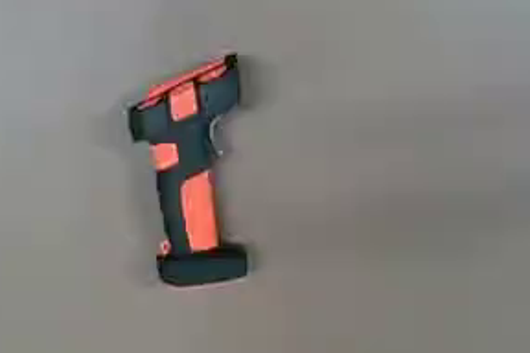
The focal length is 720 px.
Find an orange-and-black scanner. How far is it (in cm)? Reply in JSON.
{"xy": [177, 113], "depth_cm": 59.5}
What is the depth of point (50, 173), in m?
0.643
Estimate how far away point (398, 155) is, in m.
0.639
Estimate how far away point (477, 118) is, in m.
0.634
